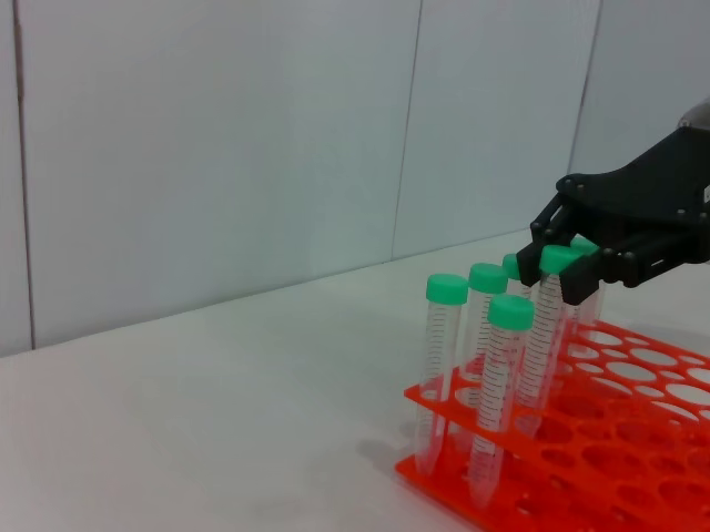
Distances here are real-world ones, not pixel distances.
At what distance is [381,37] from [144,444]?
444 millimetres

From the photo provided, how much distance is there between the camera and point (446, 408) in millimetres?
346

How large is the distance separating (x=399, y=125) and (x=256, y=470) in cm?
43.8

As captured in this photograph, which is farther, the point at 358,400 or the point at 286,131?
the point at 286,131

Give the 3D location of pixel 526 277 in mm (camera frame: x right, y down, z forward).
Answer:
(98, 5, 372)

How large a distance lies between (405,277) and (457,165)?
17.3 centimetres

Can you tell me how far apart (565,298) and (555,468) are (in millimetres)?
85

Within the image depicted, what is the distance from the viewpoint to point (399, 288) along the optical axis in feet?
2.232

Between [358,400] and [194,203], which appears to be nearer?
[358,400]

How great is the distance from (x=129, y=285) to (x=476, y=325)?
298 mm

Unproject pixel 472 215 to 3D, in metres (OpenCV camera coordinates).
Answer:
(0.158, -0.068, 0.857)

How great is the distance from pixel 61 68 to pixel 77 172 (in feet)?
0.234

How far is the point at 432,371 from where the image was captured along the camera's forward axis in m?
0.350

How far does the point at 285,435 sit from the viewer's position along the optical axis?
40.9 cm

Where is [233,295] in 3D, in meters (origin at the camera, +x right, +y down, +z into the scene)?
(-0.104, 0.024, 0.616)

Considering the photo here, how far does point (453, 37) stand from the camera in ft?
2.389

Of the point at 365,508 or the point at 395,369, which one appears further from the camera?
the point at 395,369

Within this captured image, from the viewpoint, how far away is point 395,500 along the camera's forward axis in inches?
14.12

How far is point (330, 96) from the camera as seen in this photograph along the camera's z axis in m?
0.629

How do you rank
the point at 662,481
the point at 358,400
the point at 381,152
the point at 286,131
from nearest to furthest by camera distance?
the point at 662,481 < the point at 358,400 < the point at 286,131 < the point at 381,152

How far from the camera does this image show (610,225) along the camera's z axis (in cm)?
35.5

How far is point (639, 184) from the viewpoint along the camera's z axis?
1.163 ft

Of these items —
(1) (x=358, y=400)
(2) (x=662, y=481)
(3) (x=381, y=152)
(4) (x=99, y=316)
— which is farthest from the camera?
(3) (x=381, y=152)
